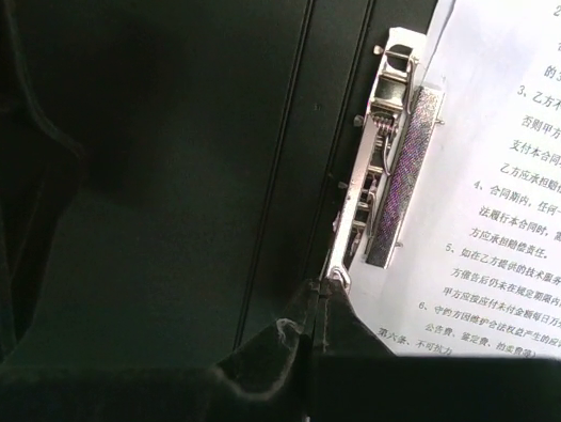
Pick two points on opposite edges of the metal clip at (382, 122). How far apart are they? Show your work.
Real span ≈ 8.8 cm
Edge pixels: (347, 269), (405, 29)
Span in pixels = √((405 − 347)² + (269 − 29)²) = 247 px
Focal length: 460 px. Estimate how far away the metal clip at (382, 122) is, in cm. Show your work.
Distance from the camera = focal length × real span / span in pixels = 460 × 8.8 / 247 = 16.4 cm
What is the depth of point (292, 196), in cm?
17.5
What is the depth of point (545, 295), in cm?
19.0
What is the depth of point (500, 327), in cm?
19.4
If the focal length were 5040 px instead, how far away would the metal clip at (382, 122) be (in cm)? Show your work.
Distance from the camera = focal length × real span / span in pixels = 5040 × 8.8 / 247 = 179.6 cm
